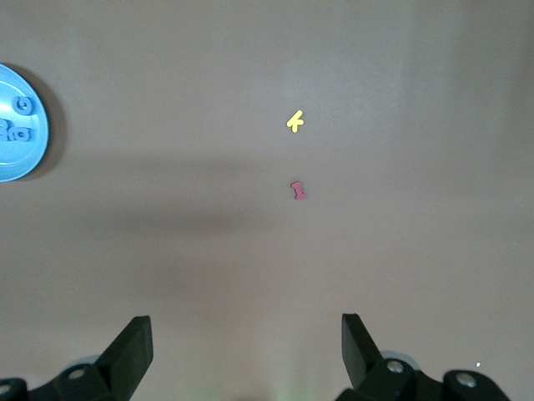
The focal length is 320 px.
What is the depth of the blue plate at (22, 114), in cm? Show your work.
Actual span ≈ 15.6 cm
Edge pixels: (24, 80), (24, 175)
Apparent span = 175 − 80 = 95 px
Depth = focal length × actual span ÷ apparent span = 320 × 15.6 ÷ 95 = 52.5 cm
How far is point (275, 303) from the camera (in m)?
0.627
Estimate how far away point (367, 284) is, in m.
0.616
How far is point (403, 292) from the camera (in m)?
0.620
